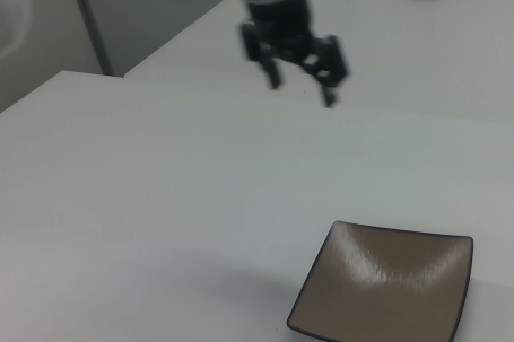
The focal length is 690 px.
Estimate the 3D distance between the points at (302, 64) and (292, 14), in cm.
7.3
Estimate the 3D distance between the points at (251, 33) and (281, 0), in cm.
10.0
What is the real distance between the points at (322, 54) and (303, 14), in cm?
5.2
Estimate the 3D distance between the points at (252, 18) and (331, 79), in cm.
11.9
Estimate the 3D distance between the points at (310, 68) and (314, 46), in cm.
3.0
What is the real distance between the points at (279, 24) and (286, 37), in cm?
2.0
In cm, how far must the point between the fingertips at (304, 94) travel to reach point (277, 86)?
4.4
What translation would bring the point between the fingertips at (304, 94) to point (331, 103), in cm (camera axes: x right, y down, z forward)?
3.3, 1.4, -4.0
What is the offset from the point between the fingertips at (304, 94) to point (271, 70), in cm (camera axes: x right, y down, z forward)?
-4.3, -3.2, 0.4
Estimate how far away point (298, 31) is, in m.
0.799
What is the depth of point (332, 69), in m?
0.810
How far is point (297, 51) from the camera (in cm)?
82.9
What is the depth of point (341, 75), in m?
0.828
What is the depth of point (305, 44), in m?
0.812
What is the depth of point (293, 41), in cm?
82.2
